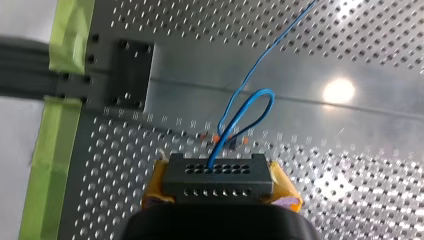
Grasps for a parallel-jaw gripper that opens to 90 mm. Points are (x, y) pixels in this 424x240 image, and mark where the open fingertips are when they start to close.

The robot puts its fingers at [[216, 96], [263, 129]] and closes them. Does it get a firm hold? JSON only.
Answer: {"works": true}

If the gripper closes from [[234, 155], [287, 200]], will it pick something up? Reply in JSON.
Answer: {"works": false, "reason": "misses"}

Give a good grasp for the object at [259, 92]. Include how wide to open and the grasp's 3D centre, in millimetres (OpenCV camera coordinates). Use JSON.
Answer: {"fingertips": [[231, 97], [252, 129]], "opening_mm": 27, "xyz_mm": [21, -11, 214]}

